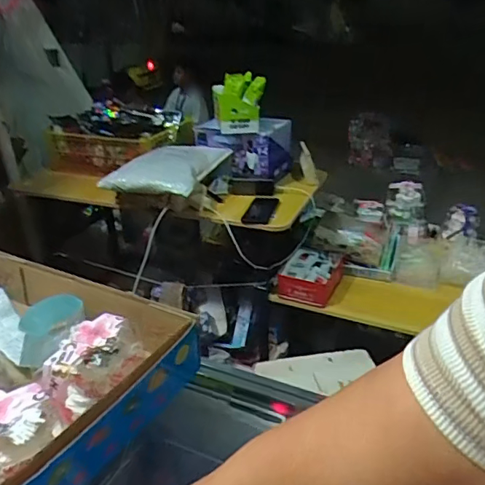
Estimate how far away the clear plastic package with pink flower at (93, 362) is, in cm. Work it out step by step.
Edges: (48, 397), (131, 327)
Physical span ~ 12.9 cm
Apparent span = sqrt((131 - 48)**2 + (397 - 327)**2) = 109 px
Focal length ~ 500 px
Depth = focal length * physical span / apparent span = 500 * 12.9 / 109 = 59.2 cm
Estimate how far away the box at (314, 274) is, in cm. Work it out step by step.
Edges: (280, 269), (338, 283)
Physical span ~ 18.3 cm
Apparent span = sqrt((338 - 280)**2 + (283 - 269)**2) = 60 px
Depth = focal length * physical span / apparent span = 500 * 18.3 / 60 = 152.5 cm
